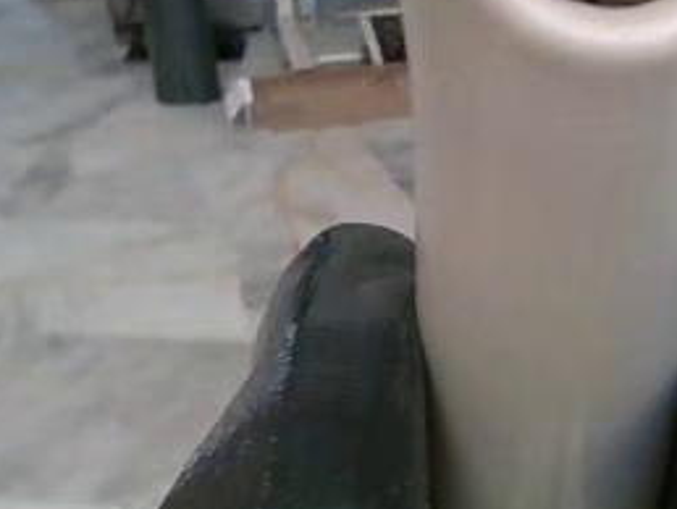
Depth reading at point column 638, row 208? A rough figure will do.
around 6 cm

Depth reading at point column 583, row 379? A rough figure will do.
around 7 cm

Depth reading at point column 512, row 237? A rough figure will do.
around 7 cm

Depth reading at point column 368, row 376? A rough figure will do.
around 7 cm

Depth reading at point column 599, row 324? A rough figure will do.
around 7 cm

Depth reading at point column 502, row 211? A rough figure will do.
around 7 cm

